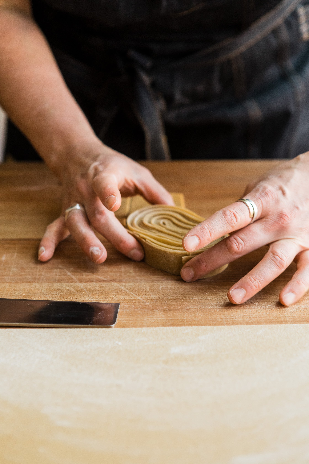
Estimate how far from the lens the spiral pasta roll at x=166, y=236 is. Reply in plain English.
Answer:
In camera coordinates, the spiral pasta roll at x=166, y=236 has a depth of 51.1 cm.
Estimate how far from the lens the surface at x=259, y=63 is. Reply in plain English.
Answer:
In camera coordinates, the surface at x=259, y=63 has a depth of 66.9 cm.
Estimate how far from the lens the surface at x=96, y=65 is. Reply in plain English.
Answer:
In camera coordinates, the surface at x=96, y=65 has a depth of 68.0 cm.
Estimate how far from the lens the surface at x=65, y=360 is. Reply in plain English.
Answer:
In camera coordinates, the surface at x=65, y=360 has a depth of 41.3 cm.
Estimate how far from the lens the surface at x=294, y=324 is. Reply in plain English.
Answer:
In camera coordinates, the surface at x=294, y=324 has a depth of 43.8 cm.
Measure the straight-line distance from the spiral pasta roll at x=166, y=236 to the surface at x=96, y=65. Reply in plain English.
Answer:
Taking depth into account, the spiral pasta roll at x=166, y=236 and the surface at x=96, y=65 are 27.5 cm apart.
